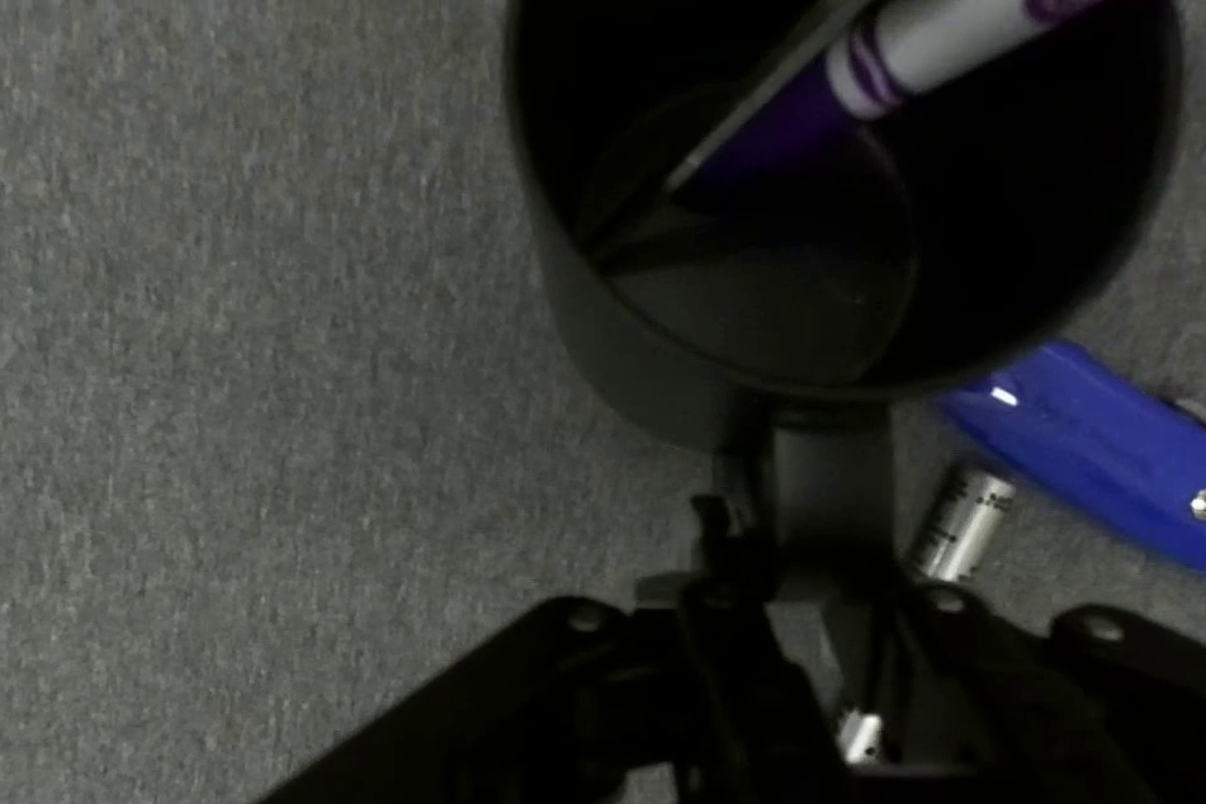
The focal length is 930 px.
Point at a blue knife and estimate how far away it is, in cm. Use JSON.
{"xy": [1163, 490], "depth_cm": 22.1}
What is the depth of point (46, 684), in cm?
25.1
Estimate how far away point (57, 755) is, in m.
0.26
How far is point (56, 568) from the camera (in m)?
0.24
